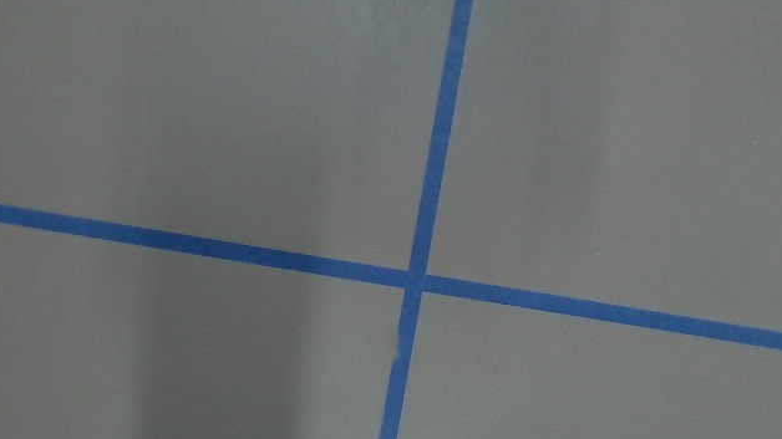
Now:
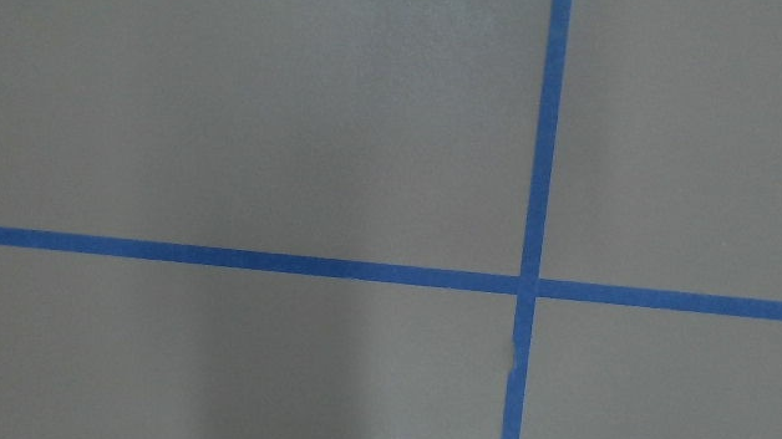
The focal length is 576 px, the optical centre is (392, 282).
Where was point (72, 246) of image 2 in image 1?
out of view
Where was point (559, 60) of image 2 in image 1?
[456, 72]
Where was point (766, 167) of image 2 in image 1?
[639, 186]
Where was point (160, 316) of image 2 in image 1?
[56, 286]
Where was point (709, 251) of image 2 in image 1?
[583, 260]
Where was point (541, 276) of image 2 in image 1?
[427, 272]
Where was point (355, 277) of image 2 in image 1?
[251, 261]
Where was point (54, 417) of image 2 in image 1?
out of view
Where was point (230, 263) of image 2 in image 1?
[130, 239]
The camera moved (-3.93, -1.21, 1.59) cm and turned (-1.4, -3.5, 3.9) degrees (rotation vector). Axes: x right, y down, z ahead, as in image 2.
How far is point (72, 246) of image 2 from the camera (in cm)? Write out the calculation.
Same point in image 1: out of view, so can't triangulate
Depth by eye ≈ 31.1 cm
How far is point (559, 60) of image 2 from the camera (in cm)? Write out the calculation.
Same point in image 1: (456, 72)
Lens distortion: small
Without the rotation = (456, 72) rotated by (1.4, 3.5, -3.9) degrees = (477, 49)
Disparity in x = 477 − 559 = -82 px
Pixels from centre = 477 − 392 = 85 px
Depth = (focal length × move right − pixels from centre × move ahead) ÷ disparity = (576 × (-3.93) − 85 × 1.59) ÷ (-82) = (-2263.68 − 135.15) ÷ (-82) = -2398.83 ÷ (-82) = 29.3 cm
